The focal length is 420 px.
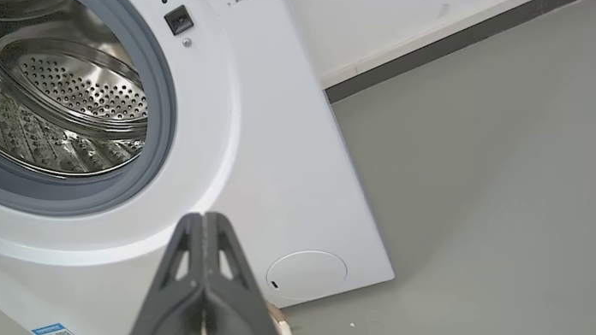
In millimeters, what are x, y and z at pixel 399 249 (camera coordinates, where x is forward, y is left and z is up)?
(734, -158, -135)

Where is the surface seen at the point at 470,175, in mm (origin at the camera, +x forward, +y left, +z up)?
(807, -284, -16)

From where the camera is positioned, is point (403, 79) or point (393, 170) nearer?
point (393, 170)

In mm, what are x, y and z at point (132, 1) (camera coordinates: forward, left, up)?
(393, 157, 161)

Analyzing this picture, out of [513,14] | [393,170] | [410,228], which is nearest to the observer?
[410,228]

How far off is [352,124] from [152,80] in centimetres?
66.9

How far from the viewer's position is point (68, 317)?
63.7 cm

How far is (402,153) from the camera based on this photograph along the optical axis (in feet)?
2.991

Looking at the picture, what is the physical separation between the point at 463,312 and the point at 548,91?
487mm

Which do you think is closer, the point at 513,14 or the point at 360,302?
the point at 360,302

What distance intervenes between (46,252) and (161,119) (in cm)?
29.5

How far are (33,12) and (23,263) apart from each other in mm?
478

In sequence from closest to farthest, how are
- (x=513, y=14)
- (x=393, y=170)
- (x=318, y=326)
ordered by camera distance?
1. (x=318, y=326)
2. (x=393, y=170)
3. (x=513, y=14)

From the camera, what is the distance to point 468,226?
72.9cm

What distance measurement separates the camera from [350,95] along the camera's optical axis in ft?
3.773

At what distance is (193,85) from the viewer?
1.478 ft

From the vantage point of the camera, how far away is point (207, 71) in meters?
0.443

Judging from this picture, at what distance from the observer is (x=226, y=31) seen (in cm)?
40.4

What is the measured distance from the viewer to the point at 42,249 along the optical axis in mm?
558

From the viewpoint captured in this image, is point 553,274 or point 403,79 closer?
point 553,274

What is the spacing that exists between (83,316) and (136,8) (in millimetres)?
512

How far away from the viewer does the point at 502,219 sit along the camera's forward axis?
2.350 feet
